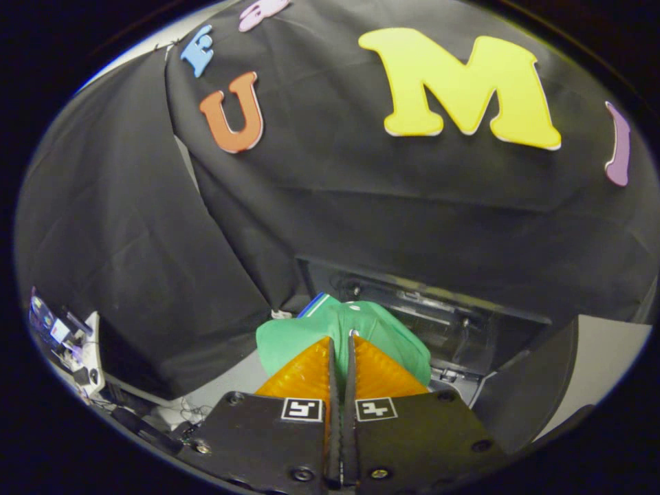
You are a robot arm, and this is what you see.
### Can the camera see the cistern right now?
no

### Where in the image do you see the black cloth wall, and how far from the camera (in meters)?
<338, 205>, 0.60 m

### How far into the scene is point <489, 278>, counting from the camera? In meters, please. Roughly is fine.
0.49 m

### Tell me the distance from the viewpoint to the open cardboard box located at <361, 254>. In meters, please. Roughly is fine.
This image doesn't seem to have an open cardboard box in it.

### distance from camera to point <227, 355>? In meters, please. Roughly is fine.
1.13 m

